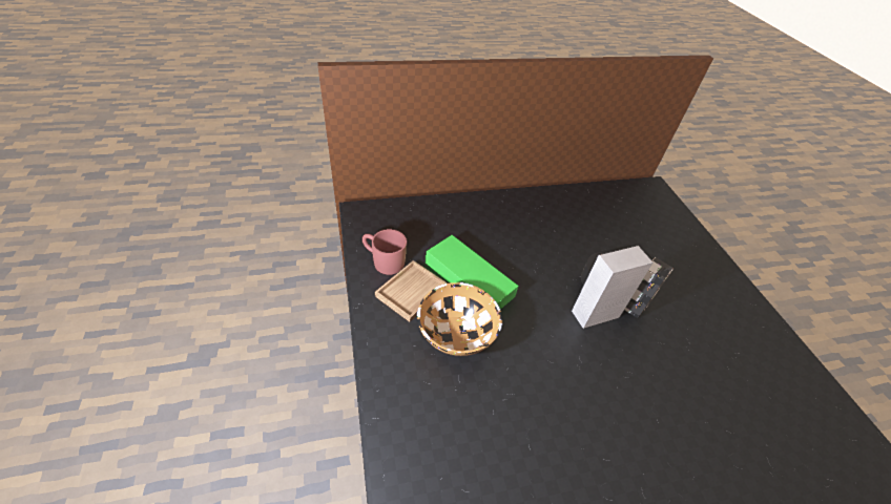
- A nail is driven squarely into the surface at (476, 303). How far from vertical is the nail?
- 56 deg
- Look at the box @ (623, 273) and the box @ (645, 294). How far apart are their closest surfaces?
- 0.9 inches
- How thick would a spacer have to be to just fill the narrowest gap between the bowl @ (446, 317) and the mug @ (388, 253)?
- 5.0 inches
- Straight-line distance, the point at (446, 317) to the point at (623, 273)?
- 14.9 inches
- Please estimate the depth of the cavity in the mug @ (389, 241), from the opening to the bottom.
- 2.9 inches
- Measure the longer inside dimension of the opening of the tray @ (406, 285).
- 4.8 inches
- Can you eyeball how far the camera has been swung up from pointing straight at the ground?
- 43 deg
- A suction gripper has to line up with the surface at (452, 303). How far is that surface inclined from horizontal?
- 50 deg
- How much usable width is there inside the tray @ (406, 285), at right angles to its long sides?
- 3.8 inches
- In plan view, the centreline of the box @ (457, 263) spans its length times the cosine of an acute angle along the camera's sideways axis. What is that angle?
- 45 deg
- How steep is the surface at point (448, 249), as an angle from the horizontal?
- 0 deg
